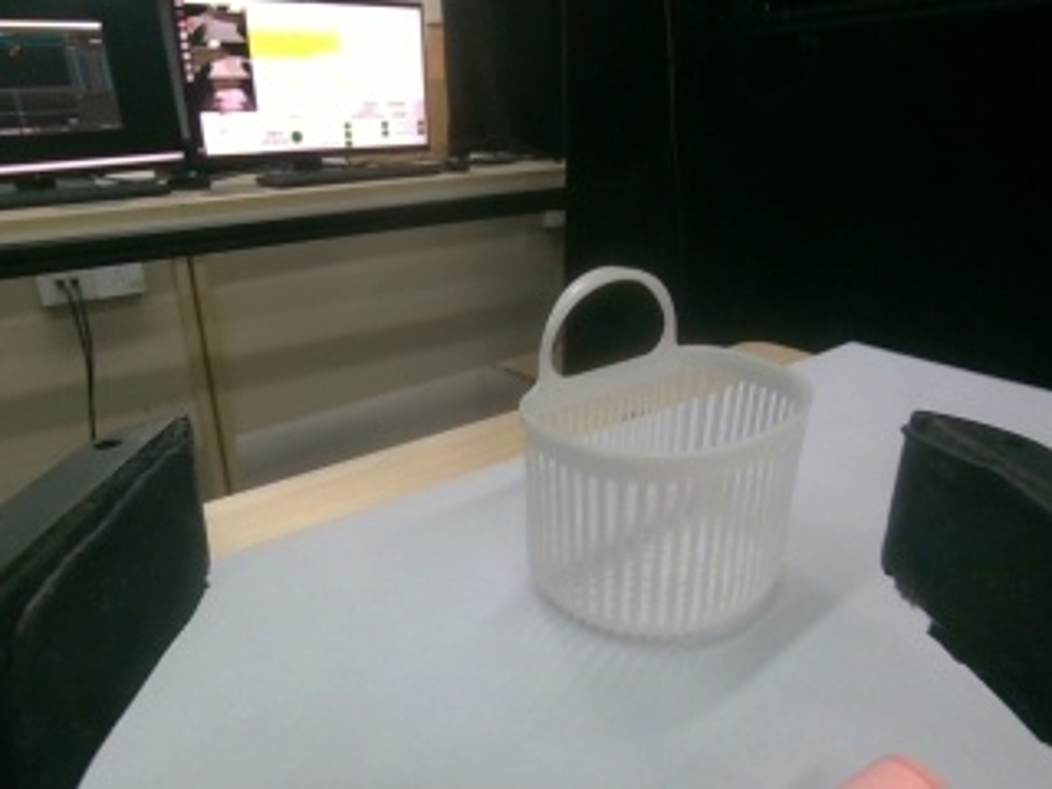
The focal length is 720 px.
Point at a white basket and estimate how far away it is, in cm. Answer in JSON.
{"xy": [665, 491], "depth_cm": 26.5}
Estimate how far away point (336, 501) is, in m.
0.458
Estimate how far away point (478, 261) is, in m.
1.745
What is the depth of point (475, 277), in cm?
175.7
